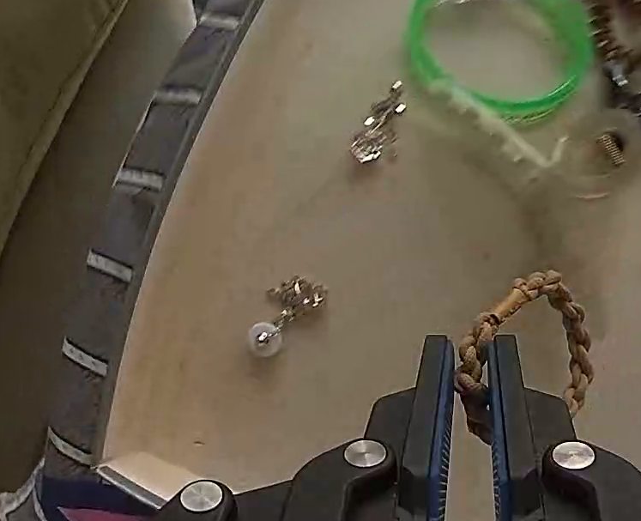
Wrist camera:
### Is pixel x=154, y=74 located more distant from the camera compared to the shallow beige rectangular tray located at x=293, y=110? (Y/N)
Y

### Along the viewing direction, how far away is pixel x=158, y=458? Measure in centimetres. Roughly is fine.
approximately 19cm

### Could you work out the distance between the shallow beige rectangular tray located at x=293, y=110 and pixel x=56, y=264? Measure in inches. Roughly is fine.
approximately 16in

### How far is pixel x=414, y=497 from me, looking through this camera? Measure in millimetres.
approximately 75mm

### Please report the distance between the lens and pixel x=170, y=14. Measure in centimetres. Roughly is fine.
approximately 48cm

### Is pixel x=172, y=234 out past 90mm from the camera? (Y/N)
Y

